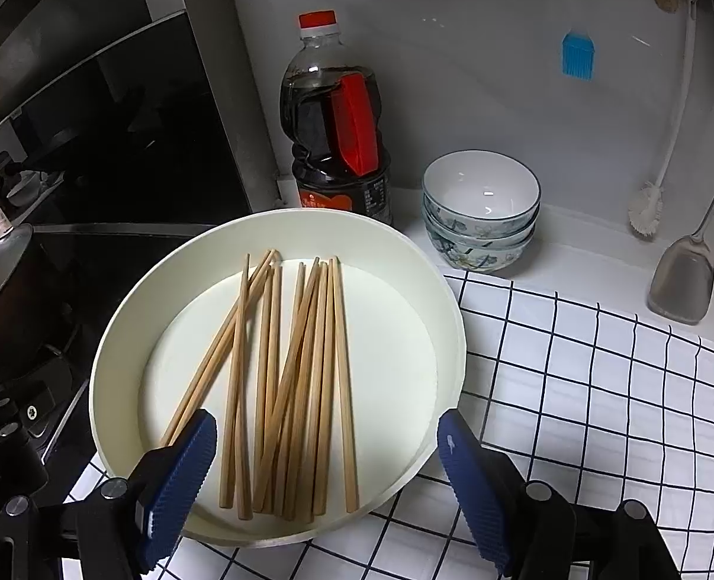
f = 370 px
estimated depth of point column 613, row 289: 13.9 in
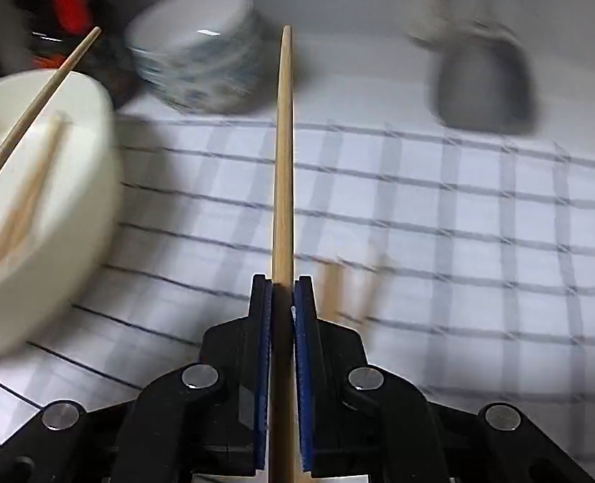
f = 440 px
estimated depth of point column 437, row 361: 9.7 in
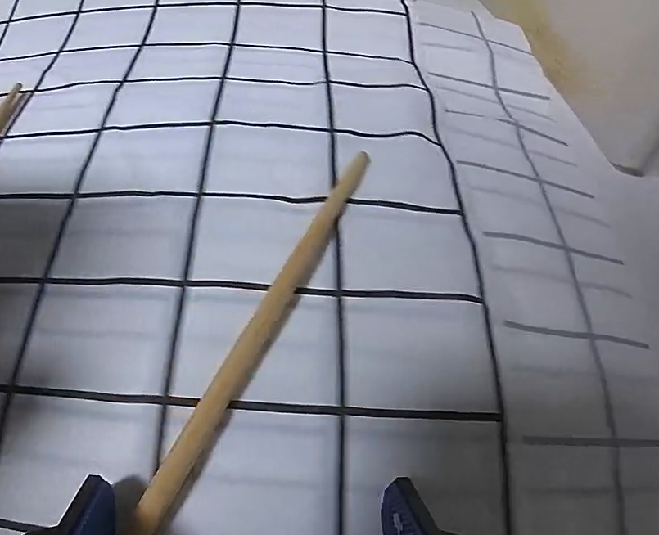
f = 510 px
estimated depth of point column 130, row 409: 4.8 in
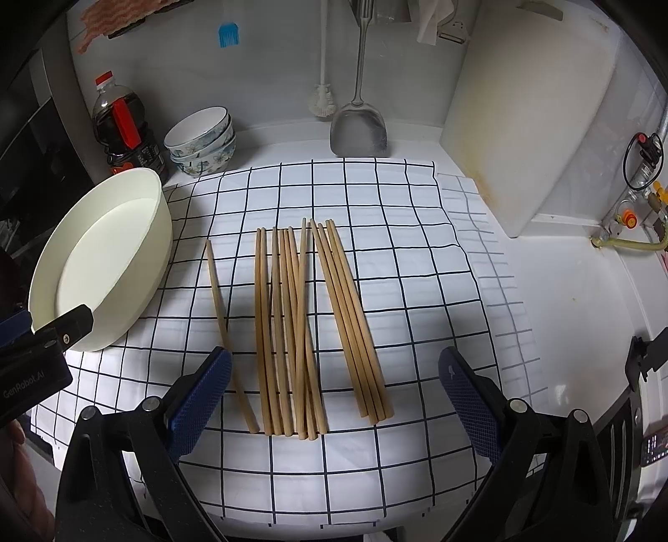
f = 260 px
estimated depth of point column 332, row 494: 6.6 in
